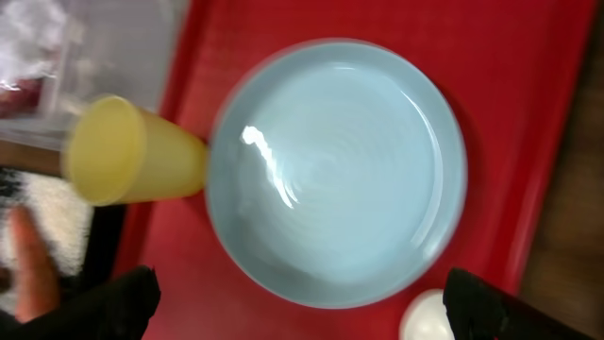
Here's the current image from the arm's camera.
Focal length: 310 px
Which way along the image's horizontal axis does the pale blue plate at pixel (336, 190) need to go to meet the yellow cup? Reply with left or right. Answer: left
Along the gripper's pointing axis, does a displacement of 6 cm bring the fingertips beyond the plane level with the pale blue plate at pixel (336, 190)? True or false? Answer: false
